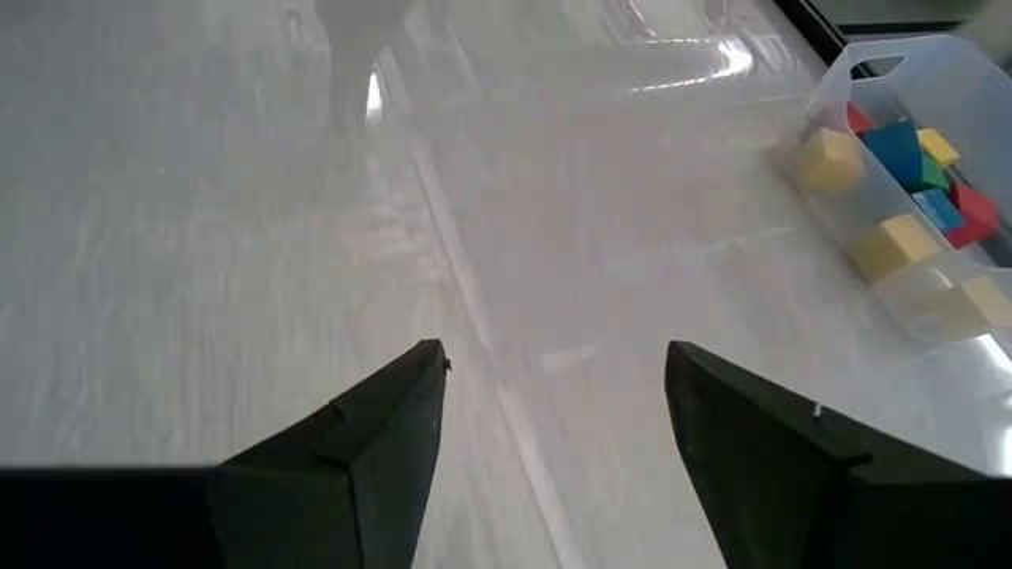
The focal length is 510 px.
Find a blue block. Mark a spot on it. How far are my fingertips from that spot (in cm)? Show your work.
Where the fingertips would meet: pixel (554, 369), depth ~ 10.9 cm
Blue block: pixel (936, 206), depth ~ 34.4 cm
Forward = object depth - fingertip depth = 34.4 - 10.9 = 23.5 cm
Right of the fingertips ~ 28.4 cm
Down from the fingertips ~ -7.0 cm
Distance = sqrt(forward**2 + right**2 + down**2) = sqrt(23.5**2 + 28.4**2 + (-7.0)**2) = 37.5 cm
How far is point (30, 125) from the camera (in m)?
0.266
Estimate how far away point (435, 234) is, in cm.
28.9
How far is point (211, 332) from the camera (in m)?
0.236
